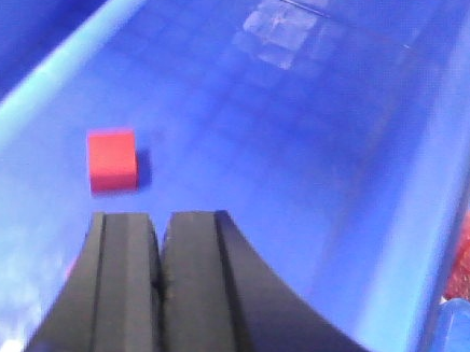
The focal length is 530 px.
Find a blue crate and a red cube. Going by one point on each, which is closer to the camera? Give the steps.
Blue crate: pixel (277, 143), depth ≈ 44.7 cm
Red cube: pixel (111, 160), depth ≈ 39.7 cm
Compare the depths: 39.7 < 44.7
Closer: red cube
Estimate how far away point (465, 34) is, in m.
0.294
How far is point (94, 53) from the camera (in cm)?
51.0
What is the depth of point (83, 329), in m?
0.079
